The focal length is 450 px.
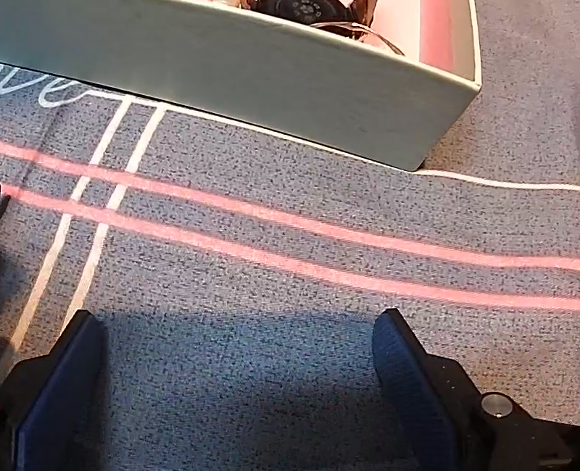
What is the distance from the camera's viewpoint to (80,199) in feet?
0.428

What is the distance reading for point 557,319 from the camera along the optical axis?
0.125 m

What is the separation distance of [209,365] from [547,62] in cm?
20.1

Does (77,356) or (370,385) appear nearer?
(77,356)

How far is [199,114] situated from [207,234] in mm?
45

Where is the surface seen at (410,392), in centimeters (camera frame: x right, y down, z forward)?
(2.8, 3.5, 9.4)

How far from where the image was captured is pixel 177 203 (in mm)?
134

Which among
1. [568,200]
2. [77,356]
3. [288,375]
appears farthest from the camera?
[568,200]

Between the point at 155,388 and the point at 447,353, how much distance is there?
0.276 feet

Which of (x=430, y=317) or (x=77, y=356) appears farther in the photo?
(x=430, y=317)

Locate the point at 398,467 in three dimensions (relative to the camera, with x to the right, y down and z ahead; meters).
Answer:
(0.032, 0.066, 0.111)

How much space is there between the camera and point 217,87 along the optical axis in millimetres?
134

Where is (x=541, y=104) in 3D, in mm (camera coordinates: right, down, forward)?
(112, -54, 168)

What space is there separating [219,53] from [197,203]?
4.6cm

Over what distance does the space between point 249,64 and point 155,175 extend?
0.047m

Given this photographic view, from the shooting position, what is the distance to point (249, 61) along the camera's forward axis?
12.0 cm

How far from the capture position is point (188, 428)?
0.111m

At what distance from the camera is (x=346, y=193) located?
0.145 meters

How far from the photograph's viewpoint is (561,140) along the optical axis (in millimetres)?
157

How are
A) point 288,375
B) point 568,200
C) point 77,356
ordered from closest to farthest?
point 77,356 → point 288,375 → point 568,200

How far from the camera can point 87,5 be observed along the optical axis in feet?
0.355

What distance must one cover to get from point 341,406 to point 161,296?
60mm

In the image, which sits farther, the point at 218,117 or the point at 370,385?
the point at 218,117
